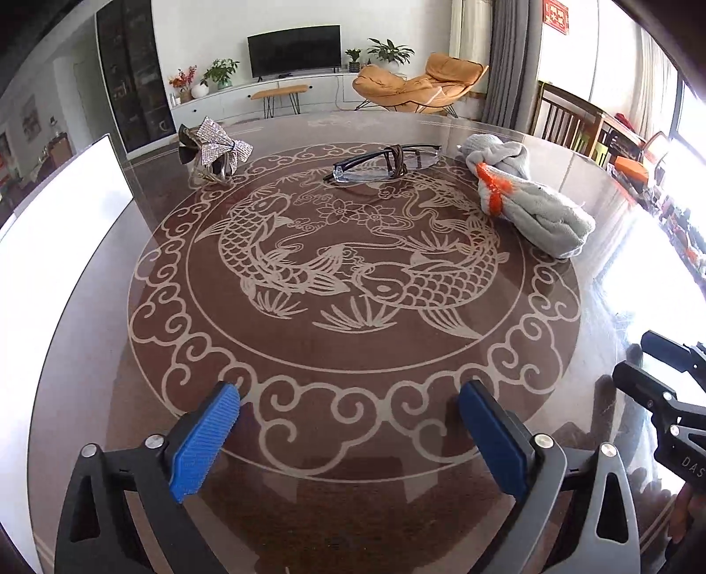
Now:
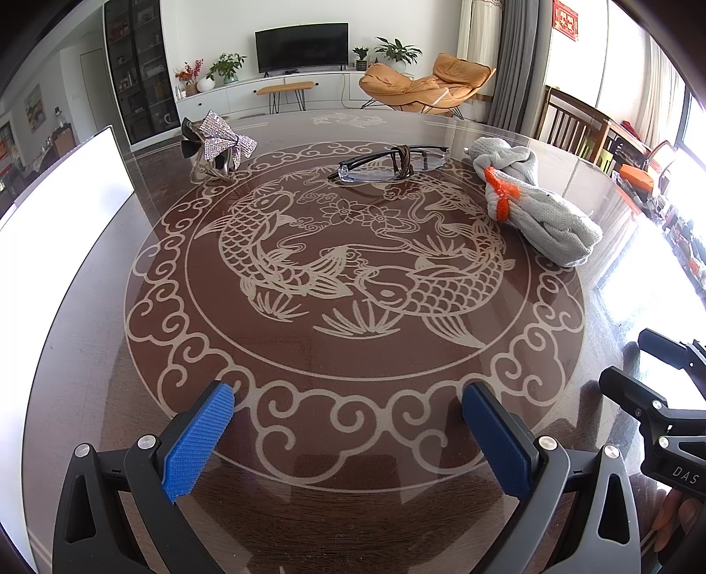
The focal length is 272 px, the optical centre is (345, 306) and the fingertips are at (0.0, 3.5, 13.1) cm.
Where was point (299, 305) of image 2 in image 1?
[298, 303]
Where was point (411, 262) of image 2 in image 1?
[407, 258]
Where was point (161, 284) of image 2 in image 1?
[163, 287]
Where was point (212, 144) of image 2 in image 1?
[209, 149]
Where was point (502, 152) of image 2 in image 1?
[494, 148]
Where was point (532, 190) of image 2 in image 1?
[524, 183]
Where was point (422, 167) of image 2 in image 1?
[415, 166]
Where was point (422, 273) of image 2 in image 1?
[417, 268]
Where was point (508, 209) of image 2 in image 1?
[501, 203]
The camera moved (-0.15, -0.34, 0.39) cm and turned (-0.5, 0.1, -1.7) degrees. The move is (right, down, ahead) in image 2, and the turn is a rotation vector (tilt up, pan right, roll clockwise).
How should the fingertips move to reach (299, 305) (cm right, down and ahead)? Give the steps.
Match in image 1: (298, 303)
Lens distortion: small
Corrected for the turn = (298, 303) rotated by (0.5, -0.1, 1.7) degrees = (298, 299)
Disparity in y = 299 - 305 = -6 px, too small to triangulate
Estimated depth ≈ 14.1 cm
Right of the camera = (x - centre x) * depth / focal length = (299 - 345) * 14.1 / 272 = -2.4 cm
Down from the camera = (y - centre y) * depth / focal length = (305 - 306) * 14.1 / 272 = -0.1 cm
From the fingertips = (right, down, depth) - fingertips = (-2.4, -0.1, 14.1) - (0.0, 3.5, 13.1) = (-2.4, -3.6, 1.0) cm
Would the fingertips close on that exact spot? no
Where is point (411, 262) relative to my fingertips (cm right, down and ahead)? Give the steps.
Match in image 1: (407, 258)
Lens distortion: small
Corrected for the turn = (407, 258) rotated by (0.5, -0.1, 1.7) degrees = (408, 257)
Disparity in y = 257 - 262 = -5 px, too small to triangulate
Estimated depth ≈ 16.0 cm
Right of the camera = (x - centre x) * depth / focal length = (411 - 345) * 16.0 / 272 = 3.9 cm
Down from the camera = (y - centre y) * depth / focal length = (262 - 306) * 16.0 / 272 = -2.6 cm
From the fingertips = (right, down, depth) - fingertips = (3.9, -2.6, 16.0) - (0.0, 3.5, 13.1) = (3.9, -6.1, 2.9) cm
Would the fingertips close on that exact spot? no
